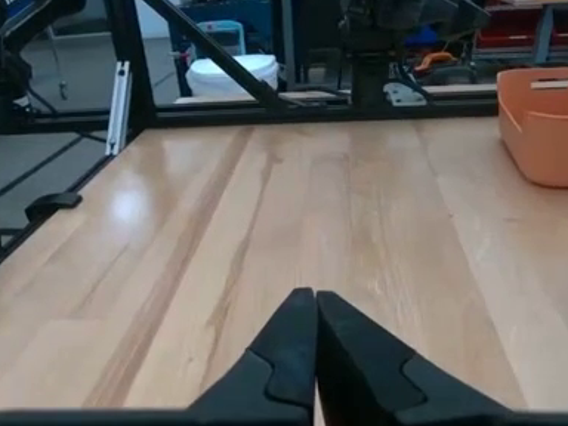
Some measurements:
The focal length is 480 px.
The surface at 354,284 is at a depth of 15 inches.
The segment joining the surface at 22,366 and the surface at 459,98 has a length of 27 inches.
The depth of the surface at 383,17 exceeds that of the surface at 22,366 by 8 inches.
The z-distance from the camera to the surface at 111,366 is 12 inches.
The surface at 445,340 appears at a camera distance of 12 inches.
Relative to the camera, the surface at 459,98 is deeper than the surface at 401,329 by 17 inches.
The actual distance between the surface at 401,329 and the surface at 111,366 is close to 8 inches.
